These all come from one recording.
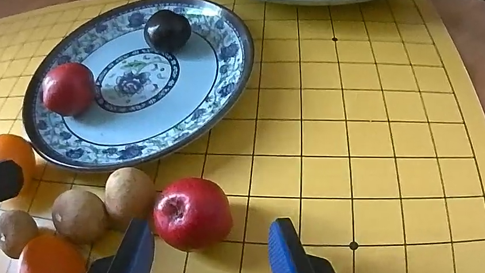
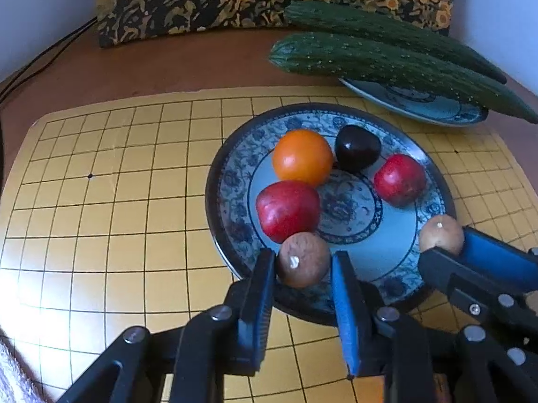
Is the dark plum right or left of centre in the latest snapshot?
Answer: right
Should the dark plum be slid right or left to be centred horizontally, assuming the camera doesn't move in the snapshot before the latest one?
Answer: right
